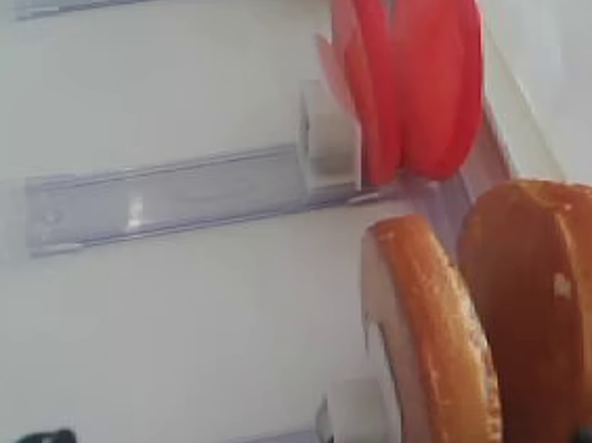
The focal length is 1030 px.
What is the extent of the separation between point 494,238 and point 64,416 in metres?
0.157

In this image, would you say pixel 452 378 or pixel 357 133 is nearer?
pixel 452 378

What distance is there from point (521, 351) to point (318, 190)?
0.450 ft

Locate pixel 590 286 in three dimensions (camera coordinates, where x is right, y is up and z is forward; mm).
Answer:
(75, -17, 262)

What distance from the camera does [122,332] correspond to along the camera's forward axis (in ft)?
1.215

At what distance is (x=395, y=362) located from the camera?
28.1cm

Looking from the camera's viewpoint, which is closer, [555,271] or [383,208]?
[555,271]

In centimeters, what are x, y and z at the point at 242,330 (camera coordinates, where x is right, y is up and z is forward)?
(-1.9, -3.9, 37.0)

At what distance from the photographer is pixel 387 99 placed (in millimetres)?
351

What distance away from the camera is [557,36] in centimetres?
45.8

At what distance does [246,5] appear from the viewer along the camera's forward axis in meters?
0.478

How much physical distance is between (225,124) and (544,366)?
199mm

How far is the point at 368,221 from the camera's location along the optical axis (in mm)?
400

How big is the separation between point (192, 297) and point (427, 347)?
14.6cm

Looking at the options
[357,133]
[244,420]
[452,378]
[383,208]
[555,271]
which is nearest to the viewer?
[452,378]

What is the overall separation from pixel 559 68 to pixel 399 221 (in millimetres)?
195

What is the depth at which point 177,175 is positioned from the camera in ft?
1.361

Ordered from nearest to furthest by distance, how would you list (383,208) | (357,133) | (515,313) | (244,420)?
(515,313)
(244,420)
(357,133)
(383,208)

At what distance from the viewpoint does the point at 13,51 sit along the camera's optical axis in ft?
1.514

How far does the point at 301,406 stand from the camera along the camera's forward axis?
35.0cm

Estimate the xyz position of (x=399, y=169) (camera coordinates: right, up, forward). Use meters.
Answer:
(0.039, 0.020, 0.385)

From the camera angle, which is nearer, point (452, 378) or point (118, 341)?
point (452, 378)
